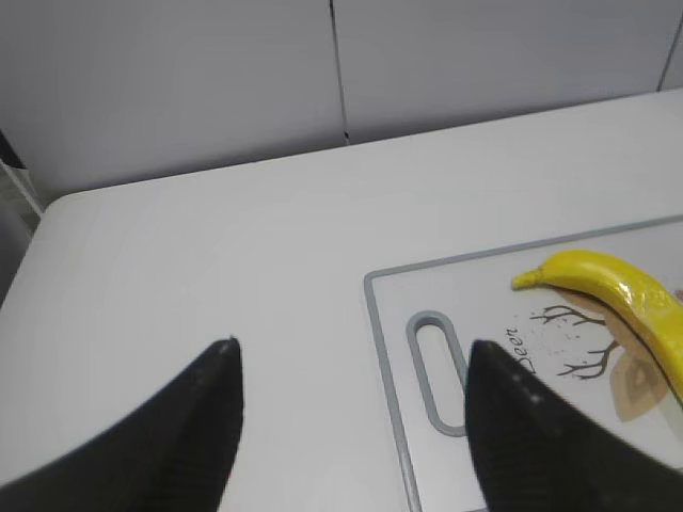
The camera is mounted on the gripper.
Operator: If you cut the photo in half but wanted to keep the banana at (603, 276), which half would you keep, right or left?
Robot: right
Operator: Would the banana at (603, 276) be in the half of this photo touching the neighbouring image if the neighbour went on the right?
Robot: yes
